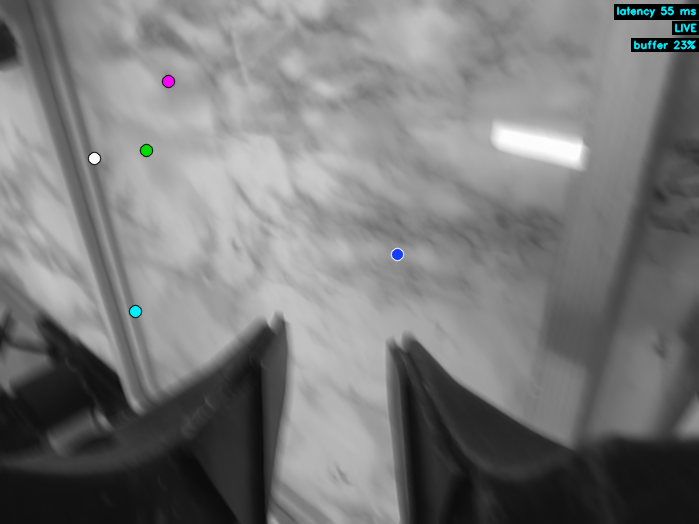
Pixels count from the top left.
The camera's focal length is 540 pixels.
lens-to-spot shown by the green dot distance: 29.4cm
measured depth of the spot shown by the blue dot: 19.9cm
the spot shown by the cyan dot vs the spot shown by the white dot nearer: the spot shown by the white dot
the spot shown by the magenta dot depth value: 25.5cm
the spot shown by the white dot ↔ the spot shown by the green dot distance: 7.2cm
